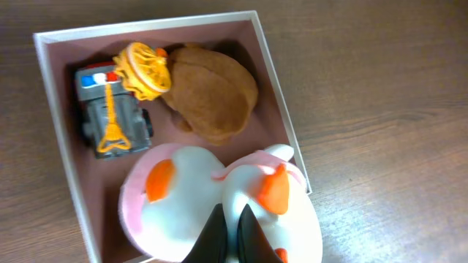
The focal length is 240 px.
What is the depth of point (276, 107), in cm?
24.4
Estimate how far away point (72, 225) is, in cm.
24.5
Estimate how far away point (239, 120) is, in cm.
24.4
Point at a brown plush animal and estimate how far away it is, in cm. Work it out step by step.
Position in the image: (212, 95)
Endpoints: (171, 75), (249, 114)
Apparent size = √((249 − 171)² + (114 − 75)²) = 87 px
Actual size ≈ 8.7 cm
Depth = focal length × actual size ÷ apparent size = 240 × 8.7 ÷ 87 = 24.0 cm
